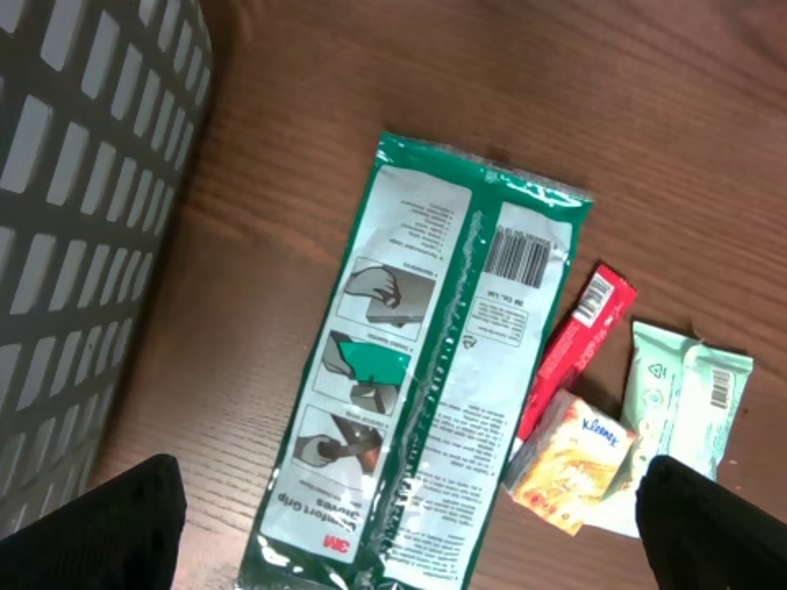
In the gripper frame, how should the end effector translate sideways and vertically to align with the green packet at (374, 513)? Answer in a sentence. To line the gripper up with the green packet at (374, 513) in its own frame, it should move 2.0 cm to the left and 18.6 cm down.
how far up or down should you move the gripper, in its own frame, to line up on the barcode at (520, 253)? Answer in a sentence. The up/down move of the end effector in its own frame that lines it up with the barcode at (520, 253) is 4.9 cm down.
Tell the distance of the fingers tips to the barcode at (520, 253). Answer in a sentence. From the end effector fingertips to the barcode at (520, 253) it is 25.0 cm.
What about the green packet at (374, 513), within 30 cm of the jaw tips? Yes.
